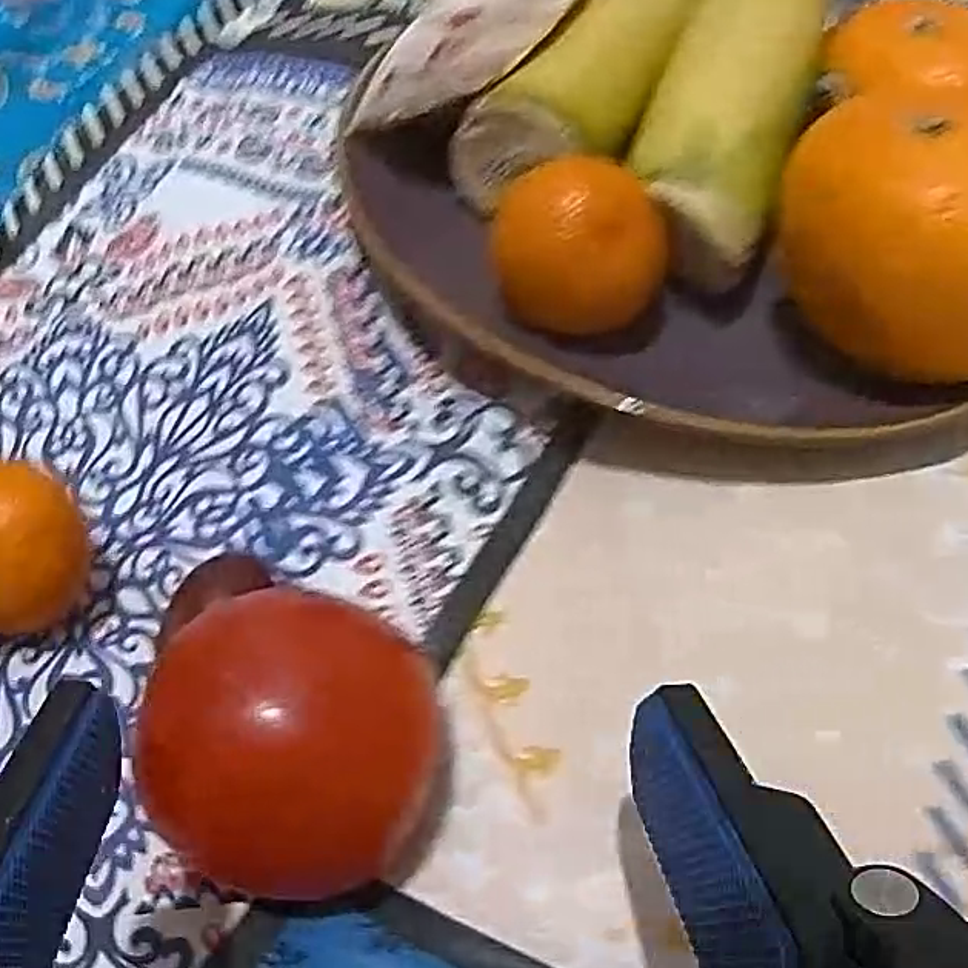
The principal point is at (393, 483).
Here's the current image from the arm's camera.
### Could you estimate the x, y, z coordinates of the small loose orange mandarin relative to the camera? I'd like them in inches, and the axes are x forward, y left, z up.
(6.2, 2.4, -0.5)

